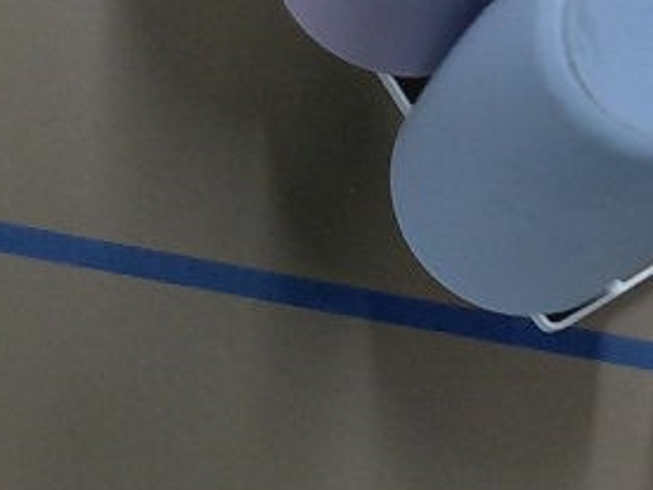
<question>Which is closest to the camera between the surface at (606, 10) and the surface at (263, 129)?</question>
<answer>surface at (606, 10)</answer>
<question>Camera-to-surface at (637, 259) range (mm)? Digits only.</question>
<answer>252</answer>
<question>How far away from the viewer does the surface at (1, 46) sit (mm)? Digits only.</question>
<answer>387</answer>
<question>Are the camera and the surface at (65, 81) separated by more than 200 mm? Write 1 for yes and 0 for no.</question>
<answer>1</answer>
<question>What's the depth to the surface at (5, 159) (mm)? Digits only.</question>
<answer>381</answer>
